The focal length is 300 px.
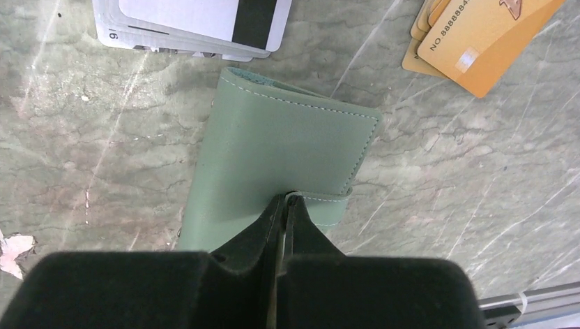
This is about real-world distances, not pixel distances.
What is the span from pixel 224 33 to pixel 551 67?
178 millimetres

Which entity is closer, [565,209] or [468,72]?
[468,72]

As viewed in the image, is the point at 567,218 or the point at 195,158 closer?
the point at 195,158

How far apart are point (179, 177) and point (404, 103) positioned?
11.6 centimetres

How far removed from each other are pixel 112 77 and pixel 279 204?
79 mm

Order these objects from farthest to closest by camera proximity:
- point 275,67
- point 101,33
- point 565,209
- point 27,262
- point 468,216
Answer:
point 565,209, point 468,216, point 27,262, point 275,67, point 101,33

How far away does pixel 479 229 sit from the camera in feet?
0.79

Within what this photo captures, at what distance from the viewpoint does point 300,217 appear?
0.11m

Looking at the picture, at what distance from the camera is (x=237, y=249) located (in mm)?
81

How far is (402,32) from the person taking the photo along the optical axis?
0.13m

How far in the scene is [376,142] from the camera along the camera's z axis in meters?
0.16

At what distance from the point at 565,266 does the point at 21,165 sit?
482 millimetres

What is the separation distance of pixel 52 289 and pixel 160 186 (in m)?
0.12

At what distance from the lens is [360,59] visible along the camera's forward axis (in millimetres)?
132

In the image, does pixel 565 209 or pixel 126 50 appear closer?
pixel 126 50

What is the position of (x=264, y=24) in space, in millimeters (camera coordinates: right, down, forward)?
(-9, -50, 107)

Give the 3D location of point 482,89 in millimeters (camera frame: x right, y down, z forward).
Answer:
(99, -38, 151)

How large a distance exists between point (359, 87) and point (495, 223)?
189mm

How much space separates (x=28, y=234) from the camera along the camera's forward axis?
14.0 centimetres

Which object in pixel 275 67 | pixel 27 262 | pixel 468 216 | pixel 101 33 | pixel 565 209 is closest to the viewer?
pixel 101 33

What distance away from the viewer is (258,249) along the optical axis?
0.08 meters

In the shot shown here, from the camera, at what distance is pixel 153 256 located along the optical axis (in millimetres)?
33

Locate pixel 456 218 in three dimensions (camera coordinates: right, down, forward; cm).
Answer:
(12.5, 4.0, 22.3)
